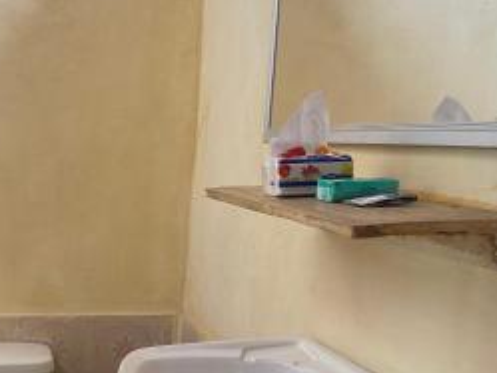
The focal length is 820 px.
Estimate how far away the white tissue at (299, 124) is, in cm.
126.9
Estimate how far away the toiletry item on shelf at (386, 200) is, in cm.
102.0
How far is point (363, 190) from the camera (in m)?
1.075
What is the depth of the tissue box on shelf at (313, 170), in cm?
116.8
